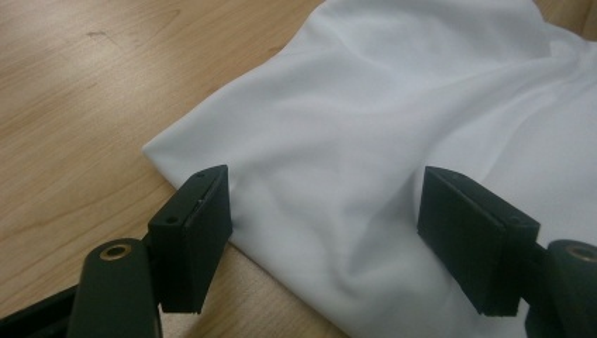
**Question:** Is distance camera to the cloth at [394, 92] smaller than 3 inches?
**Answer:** no

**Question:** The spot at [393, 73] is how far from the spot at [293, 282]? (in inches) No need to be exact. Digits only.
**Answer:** 4

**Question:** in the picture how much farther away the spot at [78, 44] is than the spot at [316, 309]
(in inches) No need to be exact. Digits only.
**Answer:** 3

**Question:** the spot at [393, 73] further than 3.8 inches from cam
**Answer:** yes

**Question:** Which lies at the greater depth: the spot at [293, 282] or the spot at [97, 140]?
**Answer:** spot at [97, 140]

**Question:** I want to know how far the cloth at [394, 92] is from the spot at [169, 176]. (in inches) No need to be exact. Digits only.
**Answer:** 4

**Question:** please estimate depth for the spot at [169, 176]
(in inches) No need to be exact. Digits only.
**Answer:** 4

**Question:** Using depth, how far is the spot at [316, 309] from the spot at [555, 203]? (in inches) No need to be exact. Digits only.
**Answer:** 3

